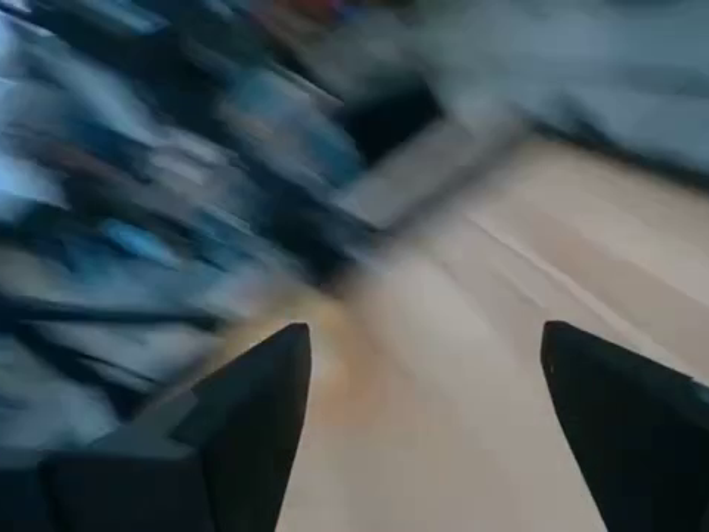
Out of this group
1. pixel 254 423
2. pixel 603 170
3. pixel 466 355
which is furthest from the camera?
pixel 603 170

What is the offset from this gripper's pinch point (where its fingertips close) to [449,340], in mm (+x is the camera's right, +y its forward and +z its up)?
(71, 336, -52)

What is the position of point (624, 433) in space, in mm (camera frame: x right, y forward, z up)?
(44, 74, -27)

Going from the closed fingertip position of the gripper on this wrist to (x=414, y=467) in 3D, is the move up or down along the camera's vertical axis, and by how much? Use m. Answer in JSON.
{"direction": "down", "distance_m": 0.140}

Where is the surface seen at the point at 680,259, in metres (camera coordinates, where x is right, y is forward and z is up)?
(0.262, 0.364, 0.005)

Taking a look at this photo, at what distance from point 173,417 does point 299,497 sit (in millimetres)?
396

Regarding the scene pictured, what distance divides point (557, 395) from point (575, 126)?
21.82 inches

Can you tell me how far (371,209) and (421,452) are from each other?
395 millimetres

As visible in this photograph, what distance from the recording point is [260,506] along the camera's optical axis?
0.252 ft

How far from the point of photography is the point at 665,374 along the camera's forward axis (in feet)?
0.24

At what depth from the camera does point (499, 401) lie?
371mm

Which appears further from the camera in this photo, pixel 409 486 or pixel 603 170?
pixel 603 170

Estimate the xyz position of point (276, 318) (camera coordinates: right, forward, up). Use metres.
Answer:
(-0.092, 0.590, -0.063)

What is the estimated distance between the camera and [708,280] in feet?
1.11

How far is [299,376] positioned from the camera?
9.4cm

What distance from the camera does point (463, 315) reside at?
457mm

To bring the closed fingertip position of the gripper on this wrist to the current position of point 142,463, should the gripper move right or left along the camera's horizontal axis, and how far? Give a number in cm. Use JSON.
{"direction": "left", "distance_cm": 3.9}

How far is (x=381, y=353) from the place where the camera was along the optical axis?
485mm

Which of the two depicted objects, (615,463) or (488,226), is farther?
(488,226)

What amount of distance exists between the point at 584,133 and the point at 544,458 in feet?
1.29

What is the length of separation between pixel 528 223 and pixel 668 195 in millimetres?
132

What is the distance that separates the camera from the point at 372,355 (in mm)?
490

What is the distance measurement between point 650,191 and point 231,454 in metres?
0.48

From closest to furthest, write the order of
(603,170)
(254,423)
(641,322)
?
(254,423)
(641,322)
(603,170)

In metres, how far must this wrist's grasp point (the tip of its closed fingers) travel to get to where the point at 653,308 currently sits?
0.32

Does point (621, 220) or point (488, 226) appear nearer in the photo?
point (621, 220)

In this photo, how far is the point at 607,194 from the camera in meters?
0.46
